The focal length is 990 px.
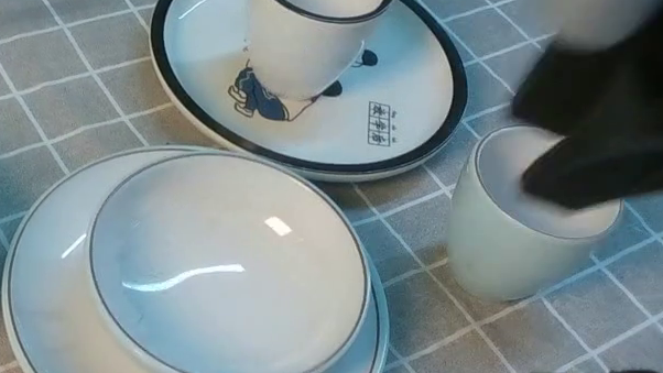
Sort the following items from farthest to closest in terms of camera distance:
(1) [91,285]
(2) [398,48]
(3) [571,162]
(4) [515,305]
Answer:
1. (2) [398,48]
2. (4) [515,305]
3. (1) [91,285]
4. (3) [571,162]

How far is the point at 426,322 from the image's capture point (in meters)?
0.51

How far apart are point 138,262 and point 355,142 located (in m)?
0.17

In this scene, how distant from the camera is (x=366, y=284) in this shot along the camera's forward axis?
0.46m

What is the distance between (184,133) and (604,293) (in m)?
0.24

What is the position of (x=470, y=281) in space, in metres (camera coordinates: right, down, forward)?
(0.071, 0.049, 0.527)

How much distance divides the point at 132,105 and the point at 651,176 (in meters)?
0.33

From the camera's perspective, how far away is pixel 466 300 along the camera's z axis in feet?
1.74

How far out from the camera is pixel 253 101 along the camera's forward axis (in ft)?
1.87

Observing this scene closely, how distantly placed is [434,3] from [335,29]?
0.623 feet

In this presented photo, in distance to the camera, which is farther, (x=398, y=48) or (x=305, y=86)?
(x=398, y=48)

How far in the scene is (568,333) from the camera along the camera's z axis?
0.54 meters

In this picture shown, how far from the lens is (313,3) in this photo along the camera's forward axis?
55.7 cm

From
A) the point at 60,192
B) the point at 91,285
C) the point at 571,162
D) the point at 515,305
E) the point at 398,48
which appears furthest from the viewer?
the point at 398,48

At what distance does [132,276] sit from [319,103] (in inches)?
7.42

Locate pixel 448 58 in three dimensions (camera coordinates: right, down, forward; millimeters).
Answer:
(70, -78, 621)

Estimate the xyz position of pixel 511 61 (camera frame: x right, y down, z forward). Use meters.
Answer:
(0.116, -0.082, 0.672)

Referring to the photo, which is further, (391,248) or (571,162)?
(391,248)

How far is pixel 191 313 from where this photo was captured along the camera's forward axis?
0.47 metres

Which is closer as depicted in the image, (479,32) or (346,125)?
(346,125)

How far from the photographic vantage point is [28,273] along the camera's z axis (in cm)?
44.8

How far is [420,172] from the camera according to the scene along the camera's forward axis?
58.3cm

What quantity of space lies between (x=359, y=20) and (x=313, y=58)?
0.03 meters
